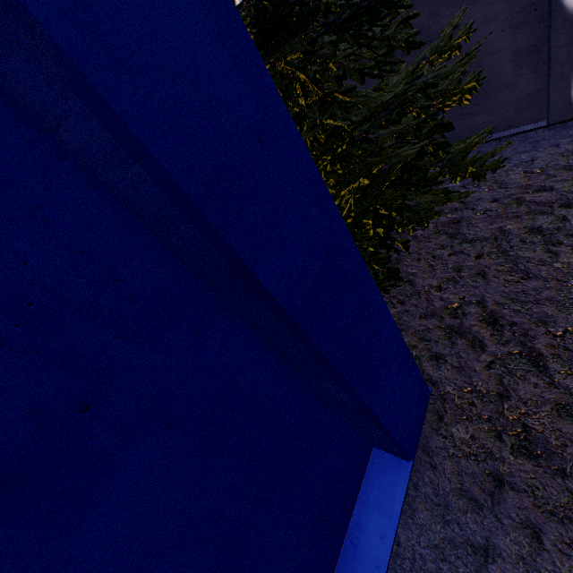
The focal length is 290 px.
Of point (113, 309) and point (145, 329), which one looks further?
point (145, 329)

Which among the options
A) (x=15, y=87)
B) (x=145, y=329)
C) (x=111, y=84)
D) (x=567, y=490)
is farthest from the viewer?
(x=567, y=490)

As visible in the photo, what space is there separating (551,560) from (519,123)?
7909 millimetres

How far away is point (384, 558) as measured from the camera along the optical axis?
10.1 feet

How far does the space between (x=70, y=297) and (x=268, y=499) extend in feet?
7.20

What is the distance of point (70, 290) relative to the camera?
4.49 feet

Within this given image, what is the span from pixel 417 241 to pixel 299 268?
5.00 metres

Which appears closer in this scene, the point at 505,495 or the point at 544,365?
the point at 505,495

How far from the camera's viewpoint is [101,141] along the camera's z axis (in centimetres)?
114

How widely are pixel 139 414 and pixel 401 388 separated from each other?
2.64 metres

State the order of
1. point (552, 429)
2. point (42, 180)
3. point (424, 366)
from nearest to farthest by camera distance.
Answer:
point (42, 180), point (552, 429), point (424, 366)

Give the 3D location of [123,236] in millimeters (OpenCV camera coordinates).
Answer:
(-871, -265, 1527)

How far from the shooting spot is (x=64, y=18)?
0.93 metres

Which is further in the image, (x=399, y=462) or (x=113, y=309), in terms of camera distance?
(x=399, y=462)

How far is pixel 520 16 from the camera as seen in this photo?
532 cm

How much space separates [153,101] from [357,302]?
1886 millimetres

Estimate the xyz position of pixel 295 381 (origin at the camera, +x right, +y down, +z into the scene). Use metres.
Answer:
(0.09, 0.87, 2.61)

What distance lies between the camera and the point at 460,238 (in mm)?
5438

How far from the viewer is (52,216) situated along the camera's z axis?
4.30 feet

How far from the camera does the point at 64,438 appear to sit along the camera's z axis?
1.37 meters

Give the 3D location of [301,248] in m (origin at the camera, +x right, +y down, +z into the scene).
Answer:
(0.09, -0.24, 1.83)

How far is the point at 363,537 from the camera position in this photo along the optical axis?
3.29 m

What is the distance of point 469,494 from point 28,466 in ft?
12.8
